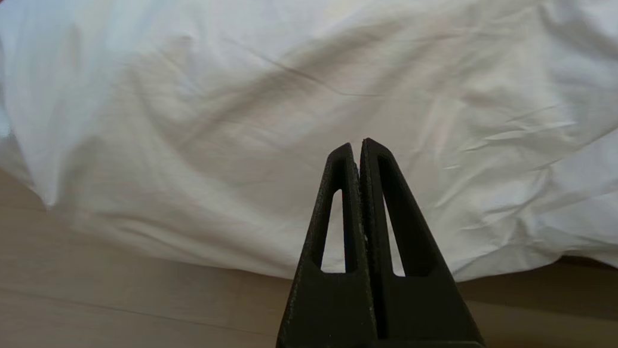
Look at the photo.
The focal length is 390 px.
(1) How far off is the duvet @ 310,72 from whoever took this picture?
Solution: I'd estimate 13.4 inches.
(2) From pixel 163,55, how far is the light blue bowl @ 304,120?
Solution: I can't find the light blue bowl in this picture.
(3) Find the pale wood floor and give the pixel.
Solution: 91,298
